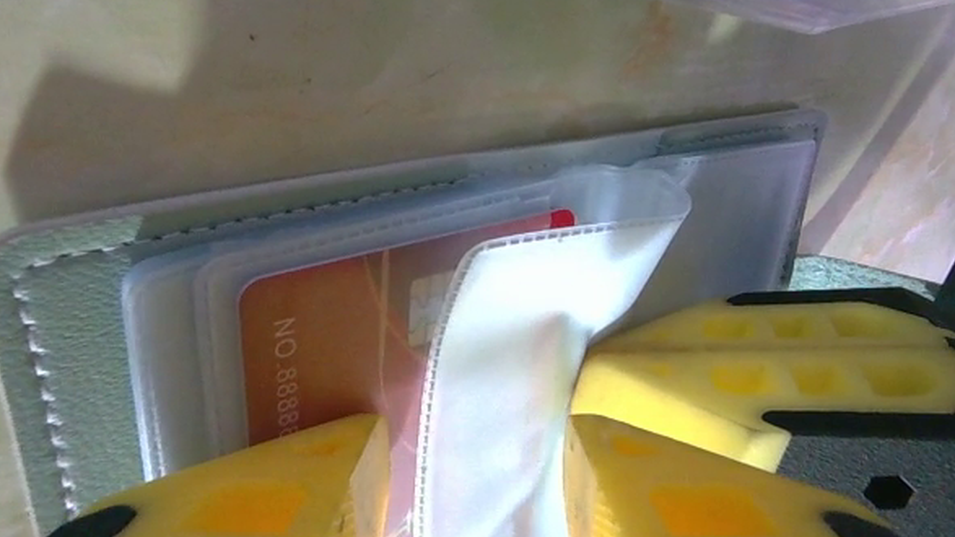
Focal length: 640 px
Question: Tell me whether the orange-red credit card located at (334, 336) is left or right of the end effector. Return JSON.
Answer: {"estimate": "left"}

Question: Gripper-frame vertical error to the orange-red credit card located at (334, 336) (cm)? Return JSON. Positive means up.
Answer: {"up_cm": 1.5}

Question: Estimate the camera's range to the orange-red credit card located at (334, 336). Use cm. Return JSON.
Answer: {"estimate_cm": 8.6}

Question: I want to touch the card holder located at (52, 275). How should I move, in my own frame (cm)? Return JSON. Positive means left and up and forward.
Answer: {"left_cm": 4.5, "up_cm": 3.3, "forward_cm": -1.4}

